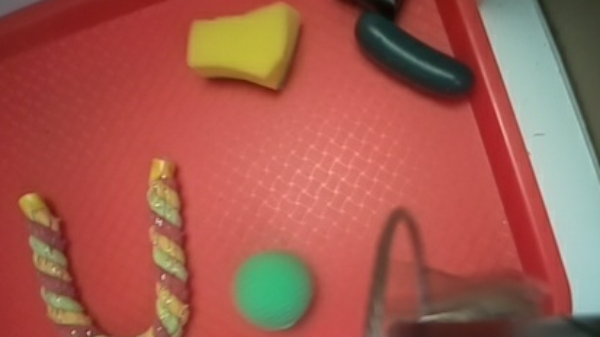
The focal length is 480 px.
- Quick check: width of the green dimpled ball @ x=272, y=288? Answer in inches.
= 1.5
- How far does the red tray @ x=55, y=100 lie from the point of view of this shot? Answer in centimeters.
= 25.6
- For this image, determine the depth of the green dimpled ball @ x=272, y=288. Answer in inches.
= 9.2
